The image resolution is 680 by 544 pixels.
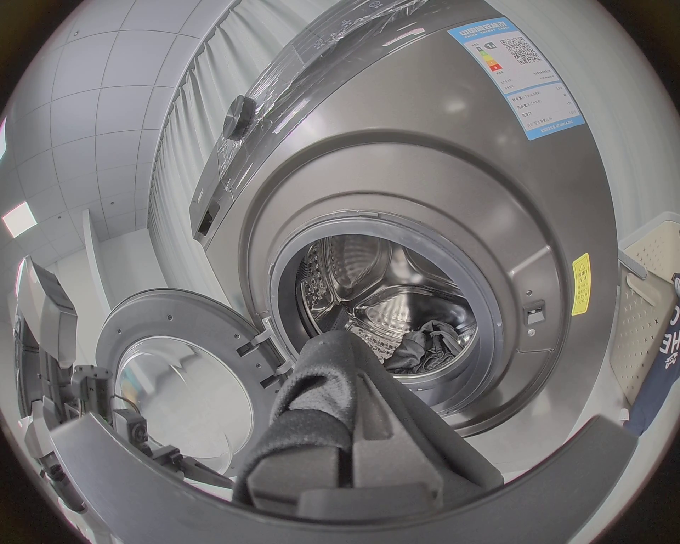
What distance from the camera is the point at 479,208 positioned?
0.117 m

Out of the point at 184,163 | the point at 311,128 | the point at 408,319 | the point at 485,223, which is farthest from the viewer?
the point at 184,163

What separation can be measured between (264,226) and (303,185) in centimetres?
9.1

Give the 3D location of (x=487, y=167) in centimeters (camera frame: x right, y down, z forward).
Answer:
(10.6, -7.6, 10.0)

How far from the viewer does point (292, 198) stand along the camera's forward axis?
0.200m

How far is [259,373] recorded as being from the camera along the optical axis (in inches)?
11.57

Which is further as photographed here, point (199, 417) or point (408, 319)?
point (408, 319)

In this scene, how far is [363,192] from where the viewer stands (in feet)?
0.529

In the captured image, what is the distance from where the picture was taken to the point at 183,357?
0.808 feet

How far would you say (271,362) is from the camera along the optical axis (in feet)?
1.012

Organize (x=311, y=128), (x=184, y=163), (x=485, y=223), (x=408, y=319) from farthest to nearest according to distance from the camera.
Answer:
(x=184, y=163)
(x=408, y=319)
(x=311, y=128)
(x=485, y=223)

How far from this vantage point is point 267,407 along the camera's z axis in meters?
0.291

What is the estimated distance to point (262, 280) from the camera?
28.8 centimetres

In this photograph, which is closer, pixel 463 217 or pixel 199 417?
pixel 463 217

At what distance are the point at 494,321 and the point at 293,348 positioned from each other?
0.298 metres

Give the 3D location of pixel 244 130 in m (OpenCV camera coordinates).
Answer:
(-0.116, -0.170, 0.170)

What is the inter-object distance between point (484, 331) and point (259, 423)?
40.9cm

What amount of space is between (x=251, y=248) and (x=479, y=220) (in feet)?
0.951

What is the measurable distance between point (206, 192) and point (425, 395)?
1.635 ft

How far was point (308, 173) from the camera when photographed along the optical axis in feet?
0.578

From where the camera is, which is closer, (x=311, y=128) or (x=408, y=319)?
(x=311, y=128)

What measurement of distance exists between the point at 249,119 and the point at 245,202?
0.107 meters

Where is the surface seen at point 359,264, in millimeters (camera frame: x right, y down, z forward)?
(54, -23, 526)
